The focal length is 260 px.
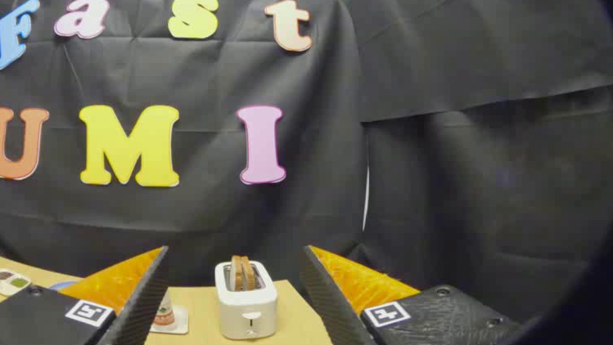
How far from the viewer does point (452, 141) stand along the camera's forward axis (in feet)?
2.055

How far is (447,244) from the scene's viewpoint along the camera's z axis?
0.649m

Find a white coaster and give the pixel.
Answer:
[181,326]

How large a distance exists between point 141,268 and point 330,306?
94 mm

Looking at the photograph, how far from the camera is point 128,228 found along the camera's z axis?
0.693m

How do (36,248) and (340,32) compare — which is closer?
(36,248)

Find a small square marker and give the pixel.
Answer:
[90,313]

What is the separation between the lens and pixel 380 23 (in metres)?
0.770

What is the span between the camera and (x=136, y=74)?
26.97 inches

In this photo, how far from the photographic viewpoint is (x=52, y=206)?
1.834 ft

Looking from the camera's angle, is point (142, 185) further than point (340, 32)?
No

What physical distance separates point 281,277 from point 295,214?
11.52 inches

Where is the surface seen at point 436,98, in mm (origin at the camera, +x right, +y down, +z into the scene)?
(378, -211, 647)

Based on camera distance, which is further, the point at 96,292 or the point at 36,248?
the point at 36,248

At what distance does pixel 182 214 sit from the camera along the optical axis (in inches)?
30.50

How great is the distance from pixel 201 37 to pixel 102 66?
1.274 ft

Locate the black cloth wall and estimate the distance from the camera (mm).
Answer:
[447, 160], 649 mm

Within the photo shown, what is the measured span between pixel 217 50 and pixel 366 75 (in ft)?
1.849

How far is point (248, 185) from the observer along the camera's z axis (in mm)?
870

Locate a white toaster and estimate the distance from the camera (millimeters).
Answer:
[245, 308], 435 millimeters

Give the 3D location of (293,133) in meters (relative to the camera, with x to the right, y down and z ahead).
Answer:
(-0.044, -0.154, 0.909)
